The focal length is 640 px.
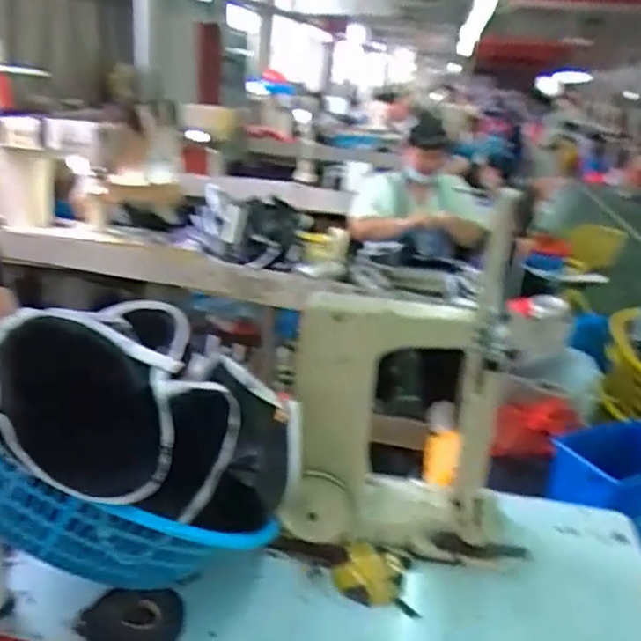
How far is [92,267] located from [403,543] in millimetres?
1651

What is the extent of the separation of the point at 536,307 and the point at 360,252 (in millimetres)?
695

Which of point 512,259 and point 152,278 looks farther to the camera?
point 152,278

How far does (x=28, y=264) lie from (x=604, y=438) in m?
2.046

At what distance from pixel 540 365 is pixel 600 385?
20.6 centimetres

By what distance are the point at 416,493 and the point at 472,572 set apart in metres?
0.155

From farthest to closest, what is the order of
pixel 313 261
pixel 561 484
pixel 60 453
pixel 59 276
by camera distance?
pixel 59 276
pixel 313 261
pixel 561 484
pixel 60 453

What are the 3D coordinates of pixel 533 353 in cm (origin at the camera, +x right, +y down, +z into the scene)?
(75.5, 11.7, 229.0)

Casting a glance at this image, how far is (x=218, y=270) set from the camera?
2.118 metres

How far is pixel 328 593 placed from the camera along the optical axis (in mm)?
955

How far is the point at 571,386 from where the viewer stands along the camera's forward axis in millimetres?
2310

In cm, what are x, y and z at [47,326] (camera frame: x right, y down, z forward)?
(-31.0, 0.7, 73.3)

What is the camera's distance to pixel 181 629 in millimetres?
857

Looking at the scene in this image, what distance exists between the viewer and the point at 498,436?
6.694ft

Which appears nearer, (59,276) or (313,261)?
(313,261)

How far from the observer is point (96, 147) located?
8.386 feet

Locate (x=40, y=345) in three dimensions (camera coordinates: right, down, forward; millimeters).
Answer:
(-316, 28, 726)

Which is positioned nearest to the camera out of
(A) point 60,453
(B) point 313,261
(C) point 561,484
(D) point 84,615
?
(A) point 60,453

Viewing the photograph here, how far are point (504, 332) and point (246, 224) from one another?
1428 millimetres

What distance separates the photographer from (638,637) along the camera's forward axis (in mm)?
907

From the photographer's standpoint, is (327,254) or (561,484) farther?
(327,254)

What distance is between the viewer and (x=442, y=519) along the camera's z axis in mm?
1058

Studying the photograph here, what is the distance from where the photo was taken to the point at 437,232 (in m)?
2.388
